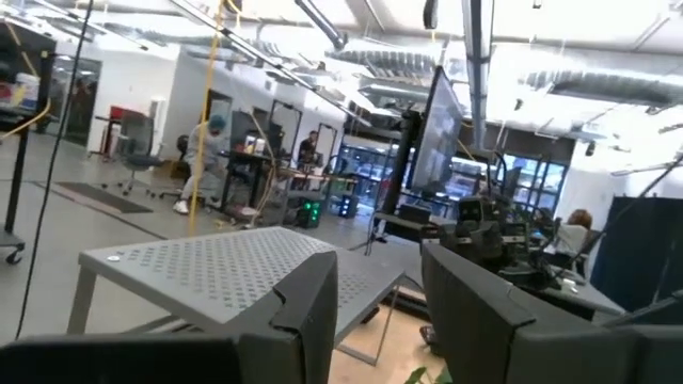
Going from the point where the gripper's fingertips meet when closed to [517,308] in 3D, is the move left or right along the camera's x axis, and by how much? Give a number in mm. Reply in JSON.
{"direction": "right", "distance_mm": 22}

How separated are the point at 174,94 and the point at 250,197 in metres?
1.883

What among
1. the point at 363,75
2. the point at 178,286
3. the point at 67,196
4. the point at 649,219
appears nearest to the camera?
the point at 178,286

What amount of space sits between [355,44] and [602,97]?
8.814 feet

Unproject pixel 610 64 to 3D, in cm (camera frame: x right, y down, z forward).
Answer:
(254.3, -125.1, 326.0)

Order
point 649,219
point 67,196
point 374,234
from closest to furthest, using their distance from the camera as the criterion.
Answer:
1. point 374,234
2. point 649,219
3. point 67,196

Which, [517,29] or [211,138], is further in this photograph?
[211,138]

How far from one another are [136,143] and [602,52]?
551.4 centimetres

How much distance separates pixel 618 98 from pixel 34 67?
15.619 feet

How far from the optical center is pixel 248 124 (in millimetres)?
4613

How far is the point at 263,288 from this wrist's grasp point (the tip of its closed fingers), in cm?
23.7

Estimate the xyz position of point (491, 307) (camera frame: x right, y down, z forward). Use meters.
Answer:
(0.028, 0.021, 0.065)

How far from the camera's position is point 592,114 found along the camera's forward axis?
4.151 metres

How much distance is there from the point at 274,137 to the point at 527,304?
5044 mm

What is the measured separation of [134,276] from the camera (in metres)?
0.278

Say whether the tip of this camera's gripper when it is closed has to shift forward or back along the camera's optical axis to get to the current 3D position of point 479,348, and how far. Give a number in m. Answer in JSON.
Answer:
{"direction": "back", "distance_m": 0.040}

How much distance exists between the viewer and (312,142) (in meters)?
4.936

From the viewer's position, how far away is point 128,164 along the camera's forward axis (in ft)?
15.161

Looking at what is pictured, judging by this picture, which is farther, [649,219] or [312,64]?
[312,64]

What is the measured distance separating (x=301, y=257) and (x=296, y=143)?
4.614m

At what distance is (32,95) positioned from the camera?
6.753 ft

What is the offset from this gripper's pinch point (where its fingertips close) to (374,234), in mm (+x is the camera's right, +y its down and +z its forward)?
(103, 127, 1207)

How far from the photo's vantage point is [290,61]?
4.875 metres

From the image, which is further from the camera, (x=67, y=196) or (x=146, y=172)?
(x=146, y=172)

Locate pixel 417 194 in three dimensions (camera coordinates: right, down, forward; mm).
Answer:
(279, -4, 1314)

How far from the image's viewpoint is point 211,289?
0.290m

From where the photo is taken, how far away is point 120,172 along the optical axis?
514.9 cm
